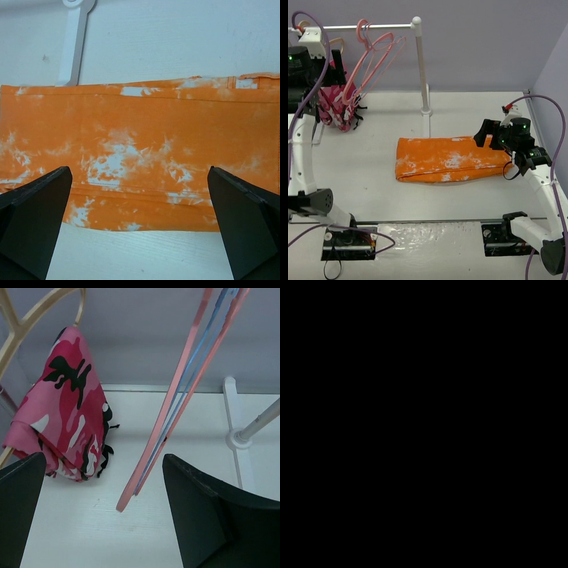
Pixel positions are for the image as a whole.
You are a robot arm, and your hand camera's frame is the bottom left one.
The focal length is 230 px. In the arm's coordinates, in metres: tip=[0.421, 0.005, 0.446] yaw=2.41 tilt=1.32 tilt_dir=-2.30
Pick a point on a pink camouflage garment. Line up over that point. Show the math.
Pink camouflage garment: at (71, 416)
Going straight down, the gripper lands at: (113, 516)
Offset right in the picture ~ -0.070 m
Offset up in the picture ~ 0.145 m
Picture right, in the arm's axes = (cos(yaw), sin(yaw)) = (cos(2.41), sin(2.41)) = (-0.744, 0.668)
Picture up, in the arm's axes = (-sin(yaw), cos(yaw)) = (-0.668, -0.744)
Move = offset right * picture right + offset up * picture up = -0.070 * (-0.744, 0.668) + 0.145 * (-0.668, -0.744) = (-0.045, -0.155) m
Target = tip + move = (0.421, 0.005) + (-0.045, -0.155) = (0.376, -0.150) m
Length of the move = sqrt((-0.045)**2 + (-0.155)**2) = 0.161 m
Lined up before moving (within 0.02 m)? 0.161 >= 0.02, so no
